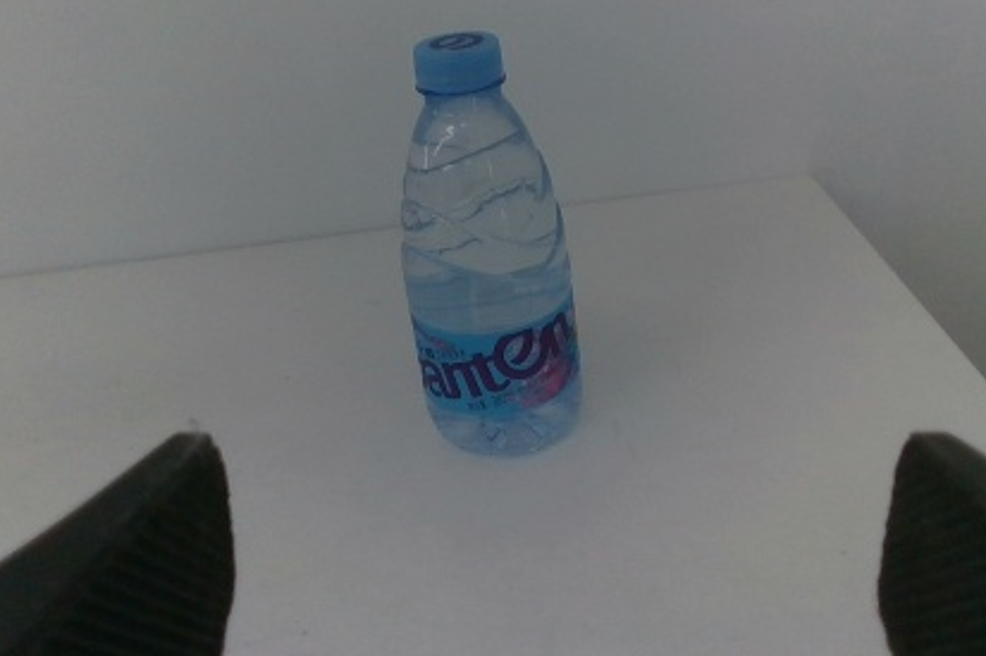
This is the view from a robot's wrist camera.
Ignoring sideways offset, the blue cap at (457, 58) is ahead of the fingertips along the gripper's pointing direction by 27.1 centimeters.
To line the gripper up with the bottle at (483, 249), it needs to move 1.4 centimeters left.
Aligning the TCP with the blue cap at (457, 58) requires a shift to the left.
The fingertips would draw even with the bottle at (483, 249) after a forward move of 26.6 centimeters.
